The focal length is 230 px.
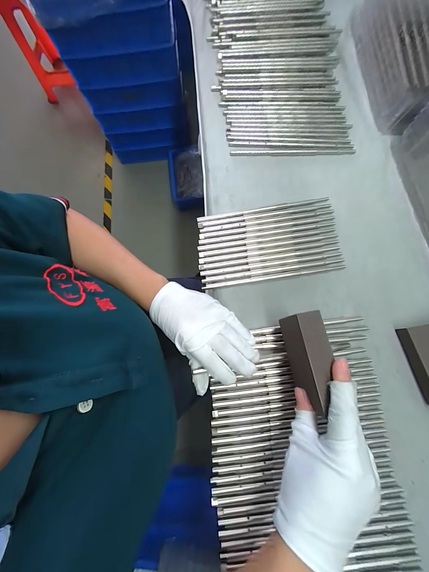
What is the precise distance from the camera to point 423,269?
1.141 feet

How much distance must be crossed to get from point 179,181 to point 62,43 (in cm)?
59.5

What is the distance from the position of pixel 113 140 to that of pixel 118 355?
130.3 centimetres

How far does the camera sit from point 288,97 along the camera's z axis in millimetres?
399

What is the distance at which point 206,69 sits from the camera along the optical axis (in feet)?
1.443

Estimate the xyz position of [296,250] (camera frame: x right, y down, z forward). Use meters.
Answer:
(0.124, -0.055, 0.344)

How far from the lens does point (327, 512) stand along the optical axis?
0.185 meters

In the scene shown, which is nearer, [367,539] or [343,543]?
[343,543]

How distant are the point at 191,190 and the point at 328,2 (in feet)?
2.415

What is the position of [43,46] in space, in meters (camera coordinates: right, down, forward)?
(-1.047, -1.467, 1.305)

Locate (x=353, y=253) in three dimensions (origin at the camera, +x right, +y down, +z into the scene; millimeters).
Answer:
(210, -51, 347)

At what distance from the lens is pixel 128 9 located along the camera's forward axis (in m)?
0.656

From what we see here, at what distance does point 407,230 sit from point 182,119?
1045mm

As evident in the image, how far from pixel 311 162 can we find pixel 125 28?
0.847 m

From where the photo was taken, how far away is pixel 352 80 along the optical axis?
41.7 cm

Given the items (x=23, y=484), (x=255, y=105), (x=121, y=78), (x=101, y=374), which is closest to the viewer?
(x=23, y=484)

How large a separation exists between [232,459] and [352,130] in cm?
54.0

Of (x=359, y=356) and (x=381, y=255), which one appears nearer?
(x=359, y=356)

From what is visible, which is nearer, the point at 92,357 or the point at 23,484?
the point at 23,484

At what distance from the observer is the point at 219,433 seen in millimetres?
291

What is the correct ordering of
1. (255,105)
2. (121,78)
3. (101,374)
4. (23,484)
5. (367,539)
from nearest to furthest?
(23,484) → (101,374) → (367,539) → (255,105) → (121,78)

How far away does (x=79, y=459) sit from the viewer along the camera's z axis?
0.162 m

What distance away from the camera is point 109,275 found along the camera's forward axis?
11.96 inches
